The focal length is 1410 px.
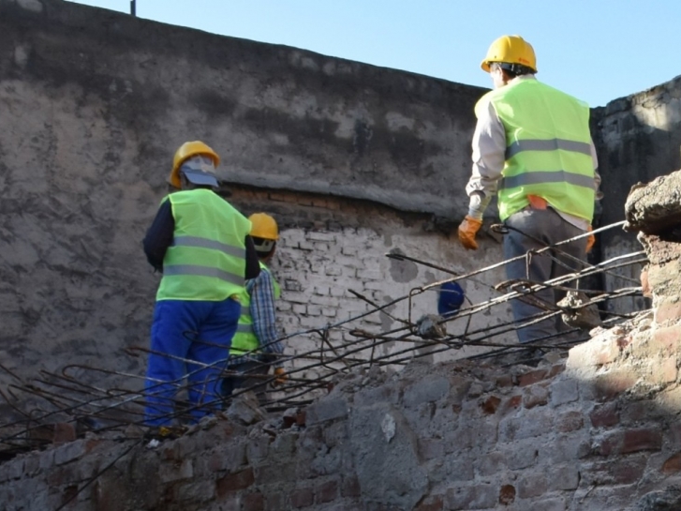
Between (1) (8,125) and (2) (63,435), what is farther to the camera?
(1) (8,125)

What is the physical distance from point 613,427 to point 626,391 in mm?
130

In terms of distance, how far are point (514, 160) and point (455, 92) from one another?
470 centimetres

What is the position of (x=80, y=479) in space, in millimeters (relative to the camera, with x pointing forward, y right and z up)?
(7431, -1375, -1182)

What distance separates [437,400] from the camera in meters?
5.41

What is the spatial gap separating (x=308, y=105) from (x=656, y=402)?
6941mm

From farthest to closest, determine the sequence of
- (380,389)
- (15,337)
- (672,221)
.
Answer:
(15,337) → (380,389) → (672,221)

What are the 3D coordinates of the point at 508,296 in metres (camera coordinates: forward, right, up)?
(5.56, 0.66, -0.16)

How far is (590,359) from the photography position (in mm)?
4784

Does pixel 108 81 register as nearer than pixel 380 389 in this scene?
No

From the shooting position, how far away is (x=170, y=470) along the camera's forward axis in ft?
22.5

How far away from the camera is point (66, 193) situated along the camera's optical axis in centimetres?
1007

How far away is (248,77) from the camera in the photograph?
10907mm

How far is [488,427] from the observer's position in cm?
514

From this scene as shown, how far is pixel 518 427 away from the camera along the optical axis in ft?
16.4

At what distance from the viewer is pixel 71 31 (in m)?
10.3

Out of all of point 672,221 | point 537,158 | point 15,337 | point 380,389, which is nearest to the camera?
point 672,221

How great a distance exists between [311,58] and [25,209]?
8.74 feet

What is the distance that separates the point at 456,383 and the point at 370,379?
0.67 m

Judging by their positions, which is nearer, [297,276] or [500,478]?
[500,478]

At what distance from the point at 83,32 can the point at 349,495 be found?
18.5 feet

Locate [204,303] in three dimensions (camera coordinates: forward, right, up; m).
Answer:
(7.85, -0.76, -0.27)

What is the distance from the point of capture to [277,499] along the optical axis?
20.2 feet
